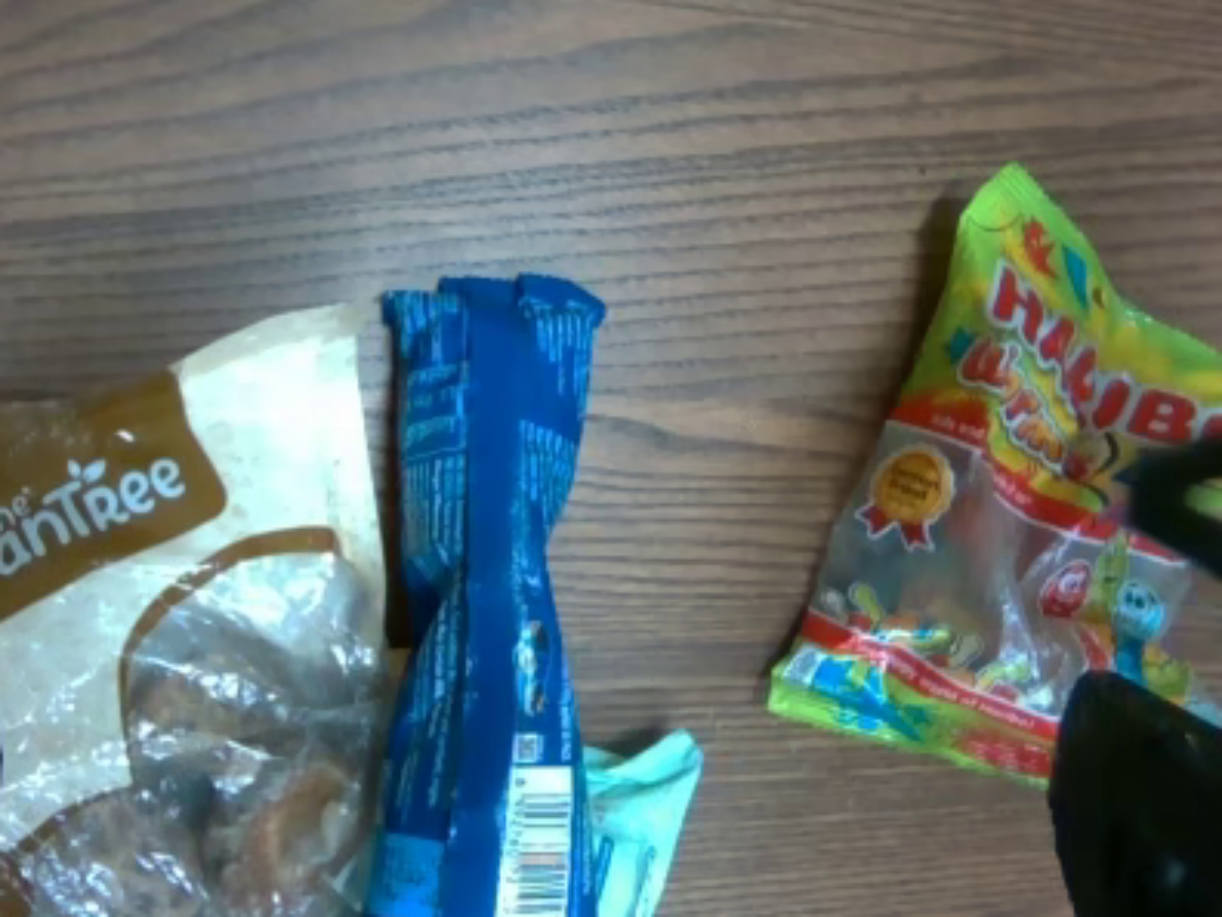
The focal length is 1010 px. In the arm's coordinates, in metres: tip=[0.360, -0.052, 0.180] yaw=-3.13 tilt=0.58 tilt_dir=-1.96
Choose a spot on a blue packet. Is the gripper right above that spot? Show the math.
Blue packet: at (482, 838)
Where the gripper would land: (346, 557)
Error right in the image ≈ 0.026 m
Error up in the image ≈ -0.055 m
Image right, in the arm's axes = (cos(yaw), sin(yaw)) = (cos(-3.13), sin(-3.13)) = (-1.000, -0.012)
Image up, in the arm's axes = (-sin(yaw), cos(yaw)) = (0.012, -1.000)
Move = error right * image right + error up * image up = 0.026 * (-1.000, -0.012) + (-0.055) * (0.012, -1.000) = (-0.027, 0.055) m
Target = tip + move = (0.360, -0.052) + (-0.027, 0.055) = (0.333, 0.003) m
Length of the move = sqrt((-0.027)^2 + 0.055^2) = 0.061 m
Lined up (within 0.02 m)? 0.061 >= 0.02, so no
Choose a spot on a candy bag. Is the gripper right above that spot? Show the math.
Candy bag: at (989, 588)
Where the gripper would land: (346, 557)
Error right in the image ≈ 0.185 m
Error up in the image ≈ -0.013 m
Image right, in the arm's axes = (cos(yaw), sin(yaw)) = (cos(-3.13), sin(-3.13)) = (-1.000, -0.012)
Image up, in the arm's axes = (-sin(yaw), cos(yaw)) = (0.012, -1.000)
Move = error right * image right + error up * image up = 0.185 * (-1.000, -0.012) + (-0.013) * (0.012, -1.000) = (-0.185, 0.011) m
Target = tip + move = (0.360, -0.052) + (-0.185, 0.011) = (0.175, -0.041) m
Length of the move = sqrt((-0.185)^2 + 0.011^2) = 0.185 m
Lined up (within 0.02 m)? 0.185 >= 0.02, so no
